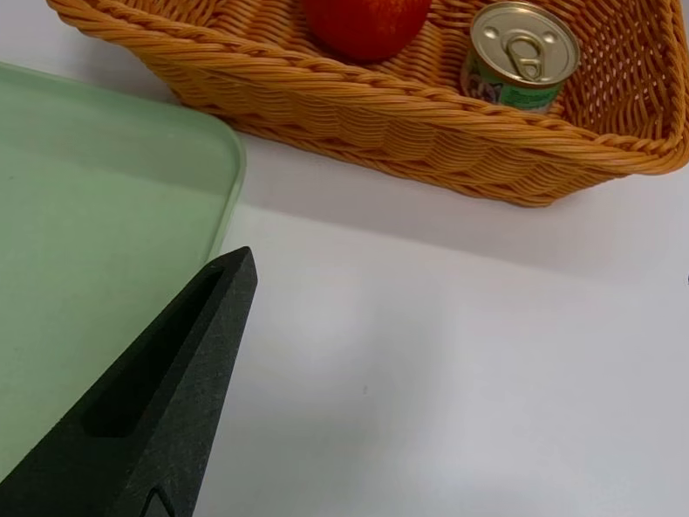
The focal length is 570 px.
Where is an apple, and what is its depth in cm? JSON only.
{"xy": [367, 6], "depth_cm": 29.8}
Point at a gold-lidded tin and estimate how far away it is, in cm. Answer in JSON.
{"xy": [522, 54], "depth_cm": 32.7}
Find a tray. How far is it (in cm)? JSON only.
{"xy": [35, 198], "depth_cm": 27.0}
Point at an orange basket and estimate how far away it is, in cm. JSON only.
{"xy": [399, 137], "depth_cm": 27.9}
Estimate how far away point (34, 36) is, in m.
0.318
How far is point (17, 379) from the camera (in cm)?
23.2
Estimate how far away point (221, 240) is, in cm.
28.0
